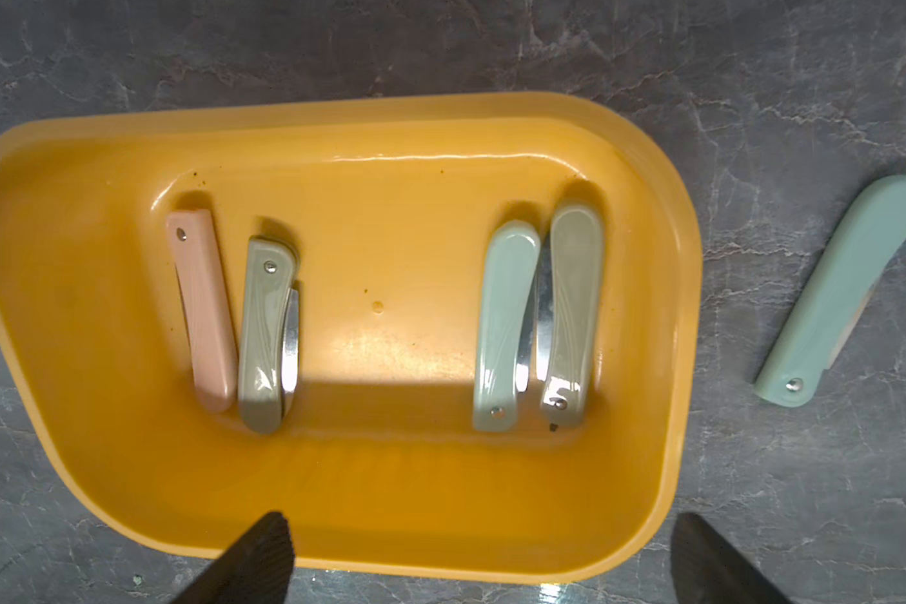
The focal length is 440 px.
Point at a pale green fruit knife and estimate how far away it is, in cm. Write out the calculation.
Pixel: (881, 219)
Edge pixels: (813, 272), (864, 304)
Size in pixels = √((864 − 813)² + (304 − 272)²) = 60 px
True size ≈ 2.4 cm
Distance from the camera = focal length × true size ÷ size in pixels = 440 × 2.4 ÷ 60 = 17.6 cm
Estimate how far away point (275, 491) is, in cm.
21.8
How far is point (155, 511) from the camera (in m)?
0.200
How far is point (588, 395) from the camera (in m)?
0.209
